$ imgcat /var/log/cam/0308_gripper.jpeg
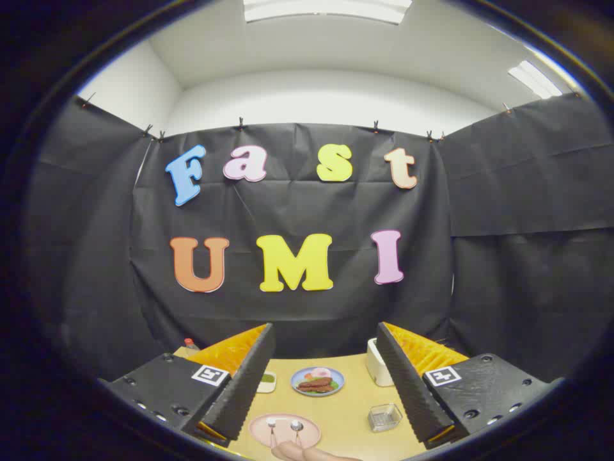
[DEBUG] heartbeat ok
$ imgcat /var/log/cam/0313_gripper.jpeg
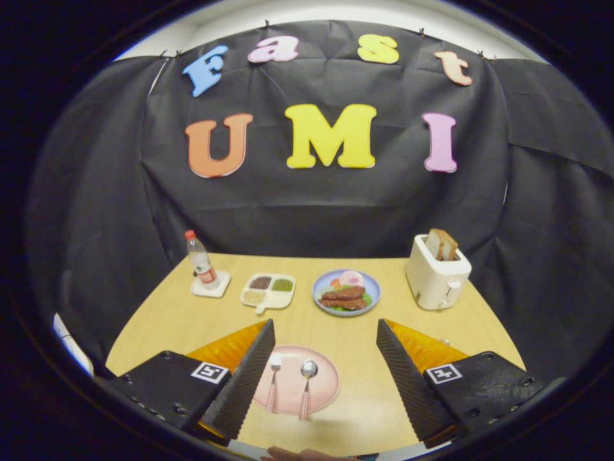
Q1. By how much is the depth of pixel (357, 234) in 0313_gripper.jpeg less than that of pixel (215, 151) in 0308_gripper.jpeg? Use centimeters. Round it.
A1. 19

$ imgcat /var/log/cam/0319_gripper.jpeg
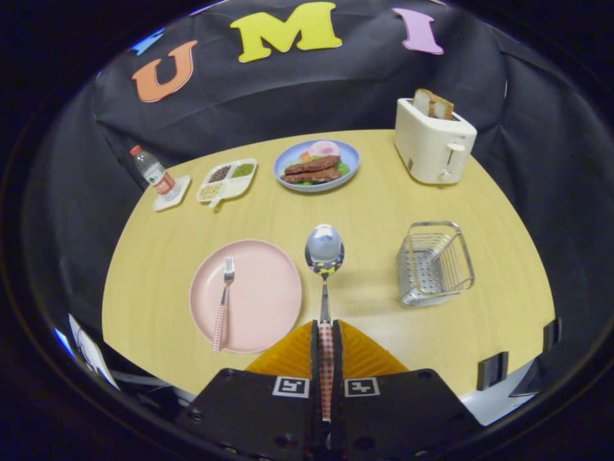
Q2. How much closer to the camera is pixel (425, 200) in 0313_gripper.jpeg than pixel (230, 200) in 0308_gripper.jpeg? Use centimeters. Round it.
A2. 22

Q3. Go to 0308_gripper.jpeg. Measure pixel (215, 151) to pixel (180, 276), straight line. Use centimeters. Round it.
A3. 80

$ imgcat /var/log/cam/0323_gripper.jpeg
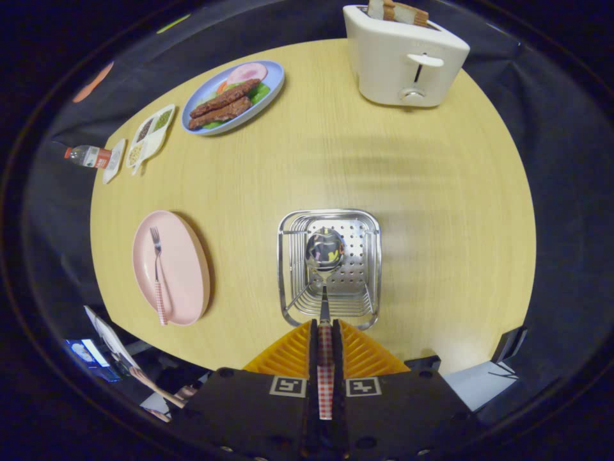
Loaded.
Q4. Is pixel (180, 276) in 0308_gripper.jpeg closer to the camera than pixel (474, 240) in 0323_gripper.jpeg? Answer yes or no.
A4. no

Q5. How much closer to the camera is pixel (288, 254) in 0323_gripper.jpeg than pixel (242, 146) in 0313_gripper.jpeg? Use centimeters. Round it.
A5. 48

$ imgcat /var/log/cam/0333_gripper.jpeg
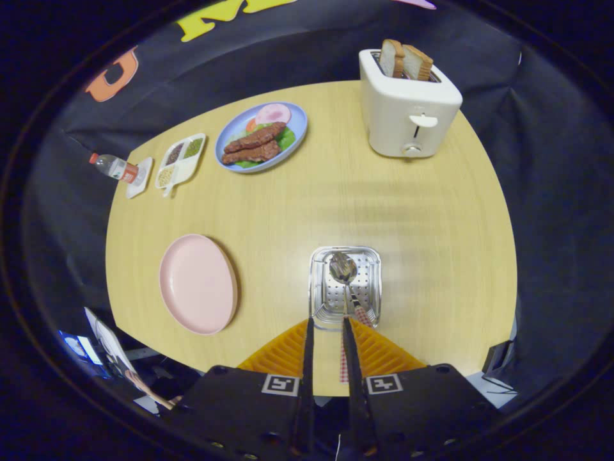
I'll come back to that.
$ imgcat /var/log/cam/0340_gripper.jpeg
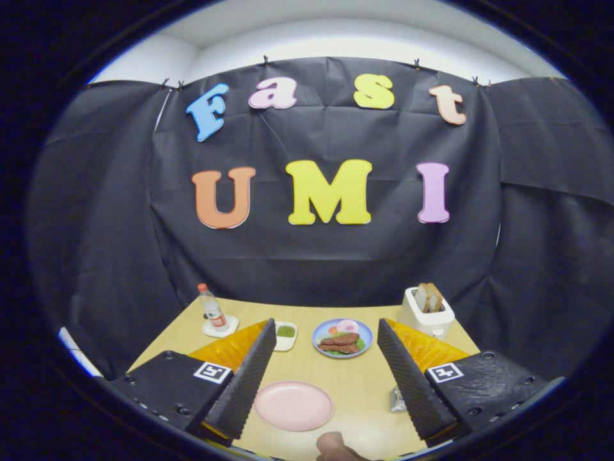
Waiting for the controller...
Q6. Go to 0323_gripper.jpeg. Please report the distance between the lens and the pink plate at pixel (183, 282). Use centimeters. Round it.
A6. 28

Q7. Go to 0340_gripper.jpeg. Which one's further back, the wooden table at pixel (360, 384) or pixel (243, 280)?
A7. pixel (243, 280)

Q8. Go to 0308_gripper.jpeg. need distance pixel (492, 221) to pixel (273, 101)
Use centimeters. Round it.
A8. 160

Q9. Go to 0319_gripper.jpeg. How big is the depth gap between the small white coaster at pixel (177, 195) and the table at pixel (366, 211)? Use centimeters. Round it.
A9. 13

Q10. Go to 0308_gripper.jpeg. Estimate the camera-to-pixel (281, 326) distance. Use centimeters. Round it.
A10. 88

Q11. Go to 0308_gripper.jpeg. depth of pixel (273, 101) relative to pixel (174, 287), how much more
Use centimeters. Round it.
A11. 31

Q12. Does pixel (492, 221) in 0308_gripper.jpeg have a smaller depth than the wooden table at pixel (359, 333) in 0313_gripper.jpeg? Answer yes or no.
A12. no

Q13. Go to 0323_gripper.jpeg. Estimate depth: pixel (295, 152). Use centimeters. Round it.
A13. 26

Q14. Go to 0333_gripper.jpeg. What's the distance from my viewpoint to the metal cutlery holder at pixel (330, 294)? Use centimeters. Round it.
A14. 29

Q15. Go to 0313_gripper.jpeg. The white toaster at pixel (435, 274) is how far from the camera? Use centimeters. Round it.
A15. 42

